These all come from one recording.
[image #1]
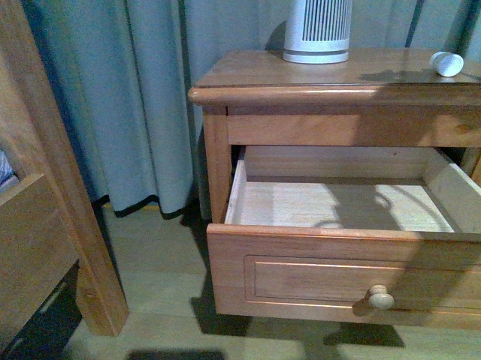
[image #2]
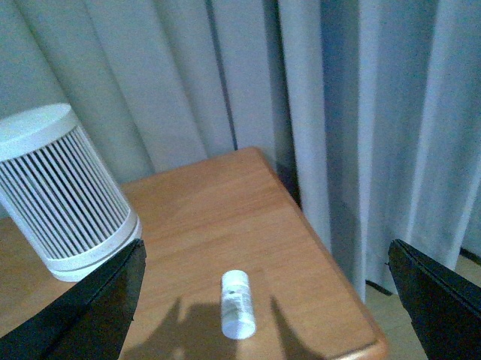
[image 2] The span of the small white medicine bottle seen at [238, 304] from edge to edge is 2.8 centimetres.
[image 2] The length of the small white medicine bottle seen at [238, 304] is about 6.4 centimetres.
